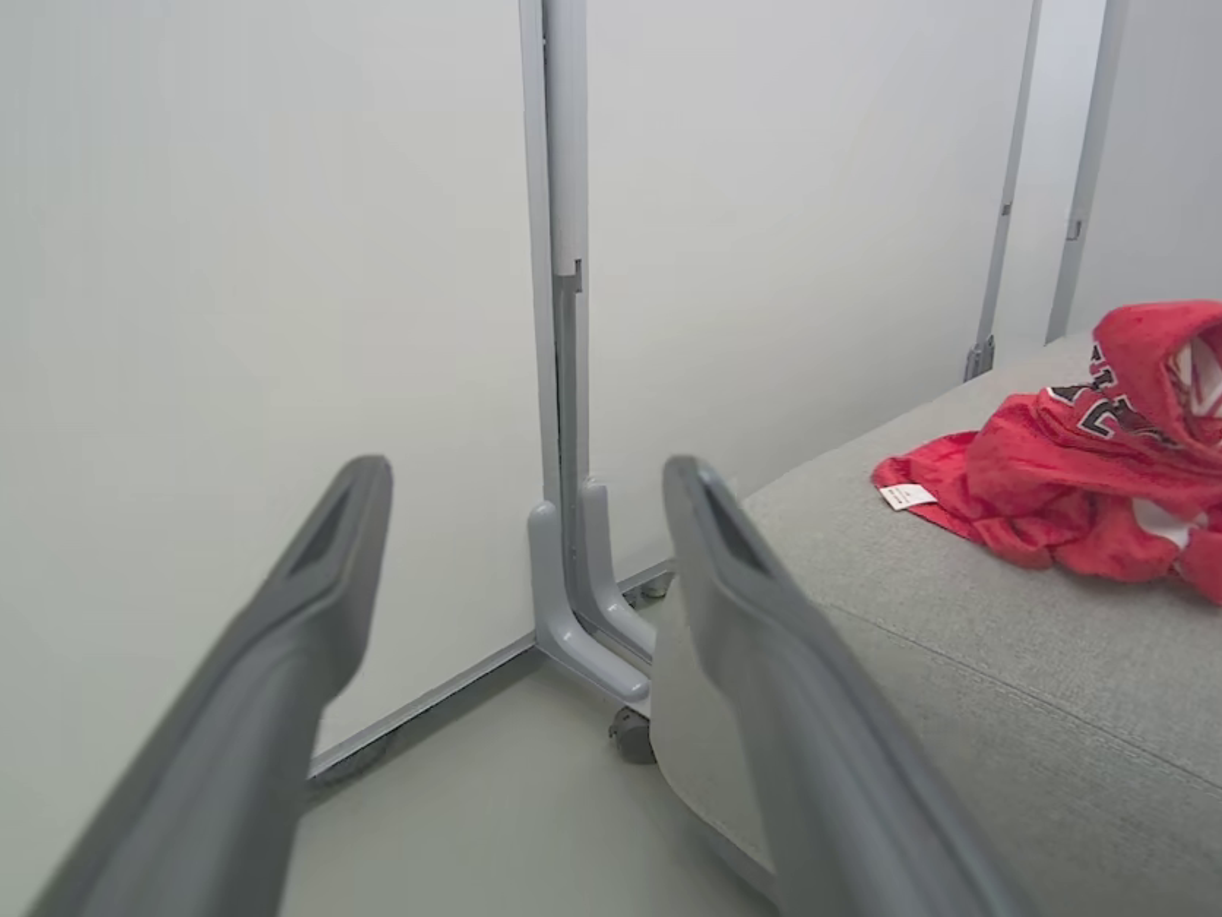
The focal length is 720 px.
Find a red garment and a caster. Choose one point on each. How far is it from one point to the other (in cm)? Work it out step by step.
Red garment: at (1130, 474), depth ≈ 38.9 cm
Caster: at (630, 733), depth ≈ 74.9 cm
Difference in the image plane ≈ 38.0 cm
Depth difference = 74.9 − 38.9 = 36.0 cm
Total distance = √(difference in the image plane² + depth difference²) = √(38.0² + 36.0²) = 52.3 cm
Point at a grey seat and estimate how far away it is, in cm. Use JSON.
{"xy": [1209, 759], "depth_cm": 31.3}
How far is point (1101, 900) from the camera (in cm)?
32.8
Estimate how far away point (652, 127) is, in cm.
76.3
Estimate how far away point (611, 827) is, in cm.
68.7
